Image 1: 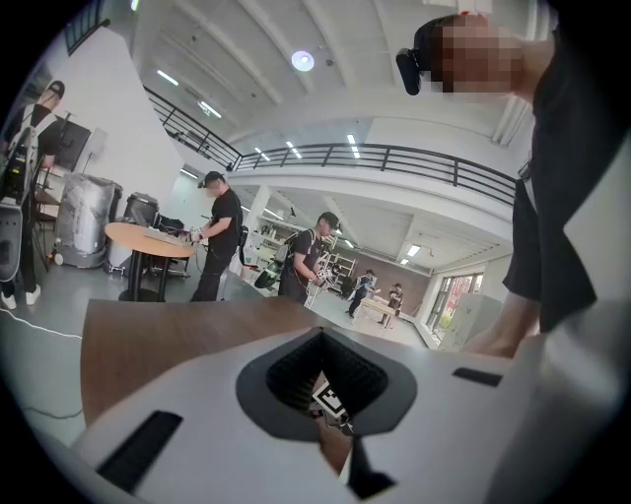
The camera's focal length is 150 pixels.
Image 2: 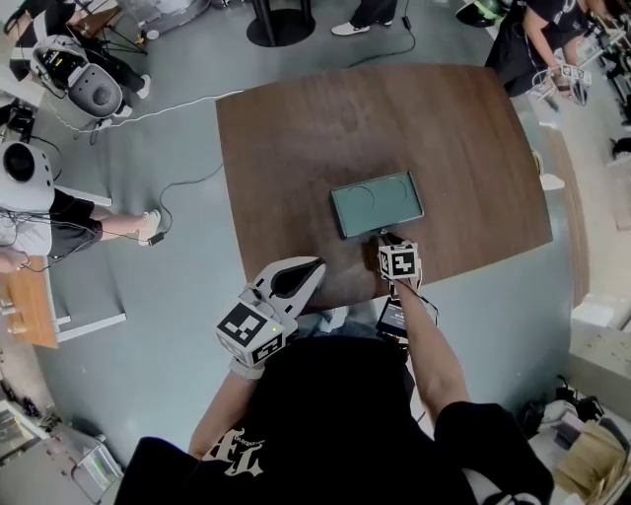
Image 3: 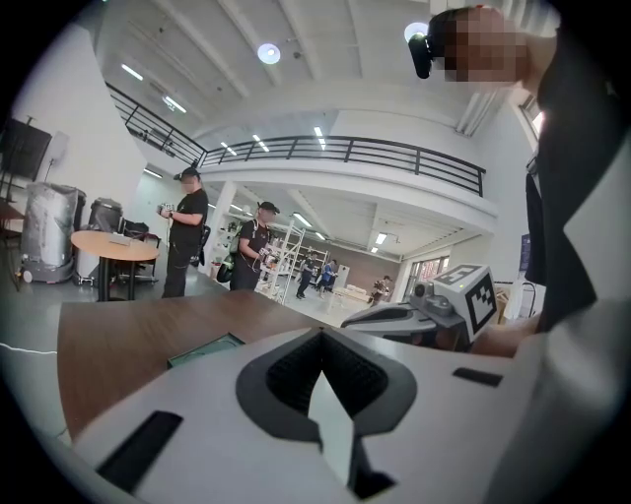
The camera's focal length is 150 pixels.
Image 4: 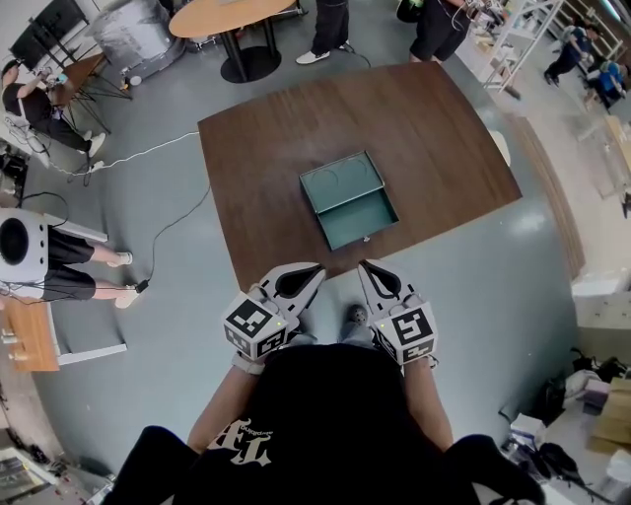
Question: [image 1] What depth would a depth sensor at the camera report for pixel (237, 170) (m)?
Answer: Depth: 4.50 m.

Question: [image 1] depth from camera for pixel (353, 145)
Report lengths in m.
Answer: It's 2.63 m away.

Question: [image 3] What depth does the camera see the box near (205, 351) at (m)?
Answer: The depth is 0.33 m.

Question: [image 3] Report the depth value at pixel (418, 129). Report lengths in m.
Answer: Pixel (418, 129) sits about 2.16 m away.

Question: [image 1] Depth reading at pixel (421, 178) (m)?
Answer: Estimated at 2.03 m.

